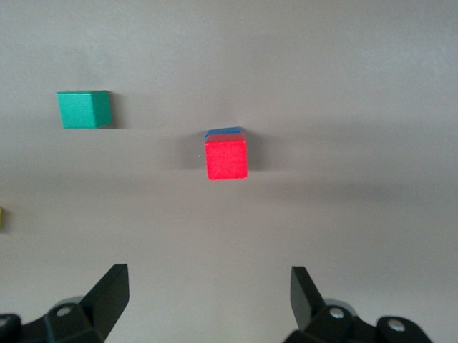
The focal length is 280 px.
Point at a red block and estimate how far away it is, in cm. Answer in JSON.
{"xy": [225, 158], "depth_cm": 34.0}
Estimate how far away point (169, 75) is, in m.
0.398
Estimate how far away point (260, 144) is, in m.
0.424
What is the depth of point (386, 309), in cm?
50.8
